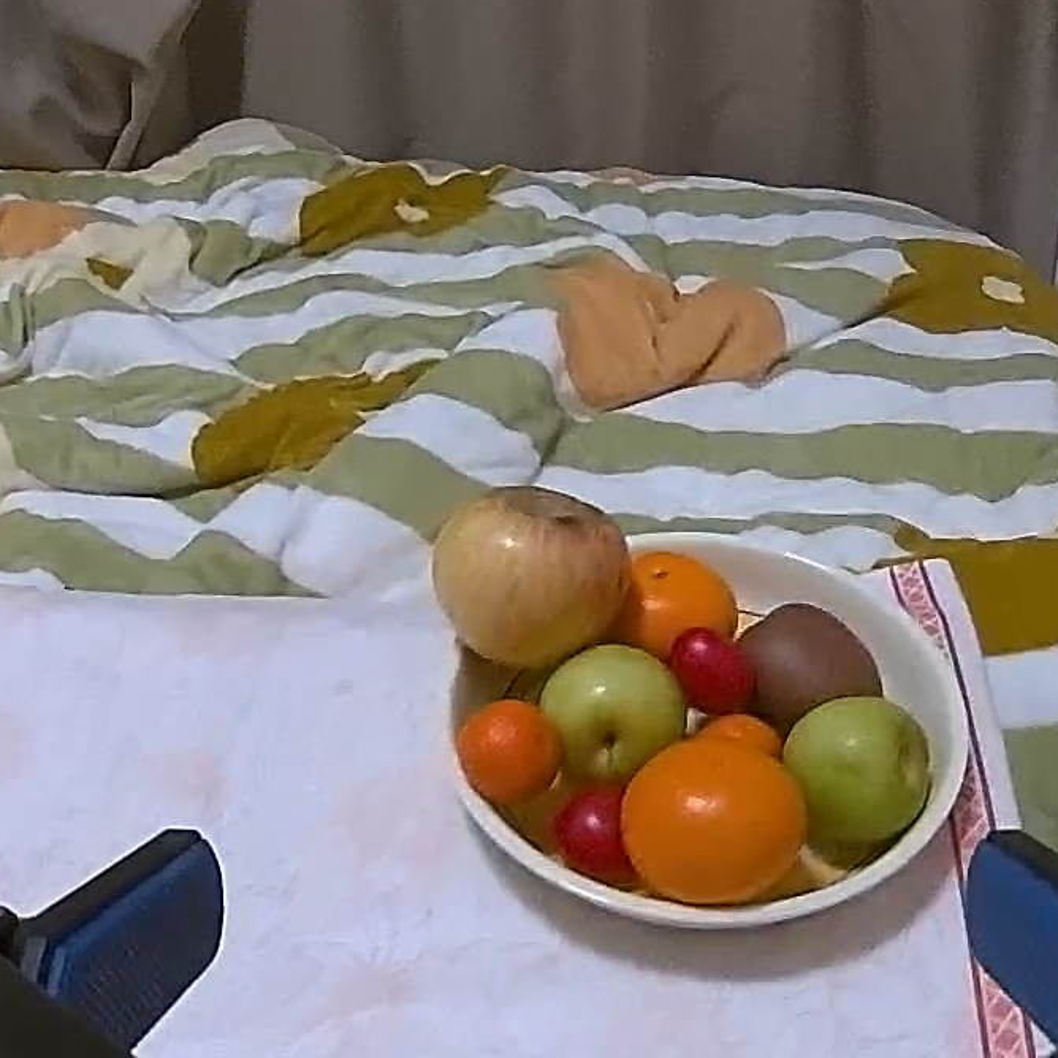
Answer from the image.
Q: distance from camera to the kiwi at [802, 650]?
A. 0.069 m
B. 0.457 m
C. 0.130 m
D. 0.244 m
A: B
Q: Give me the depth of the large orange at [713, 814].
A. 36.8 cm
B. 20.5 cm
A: A
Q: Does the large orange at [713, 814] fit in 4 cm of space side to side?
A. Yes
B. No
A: B
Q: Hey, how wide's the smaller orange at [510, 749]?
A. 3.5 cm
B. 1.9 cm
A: A
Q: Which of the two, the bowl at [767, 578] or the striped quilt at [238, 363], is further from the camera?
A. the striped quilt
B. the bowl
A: A
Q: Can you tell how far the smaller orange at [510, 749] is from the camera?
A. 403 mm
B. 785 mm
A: A
